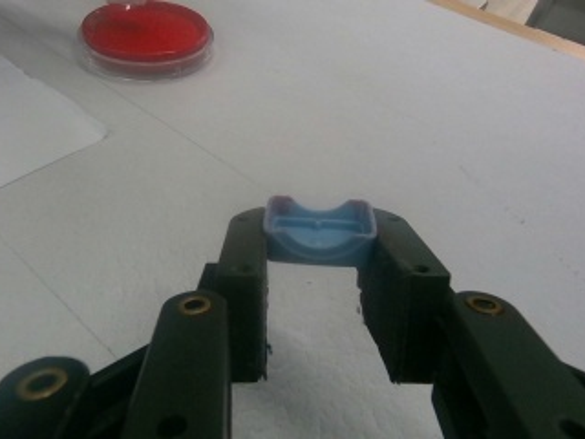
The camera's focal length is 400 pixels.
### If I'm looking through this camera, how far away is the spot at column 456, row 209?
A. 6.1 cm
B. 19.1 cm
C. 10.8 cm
B

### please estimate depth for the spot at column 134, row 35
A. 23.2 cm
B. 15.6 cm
A

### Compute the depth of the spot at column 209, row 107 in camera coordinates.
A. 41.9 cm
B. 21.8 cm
B

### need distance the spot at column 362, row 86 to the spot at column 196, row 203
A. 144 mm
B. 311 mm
A

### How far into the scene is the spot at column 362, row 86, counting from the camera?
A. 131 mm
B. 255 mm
B

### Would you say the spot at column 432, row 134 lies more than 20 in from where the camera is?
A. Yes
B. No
B

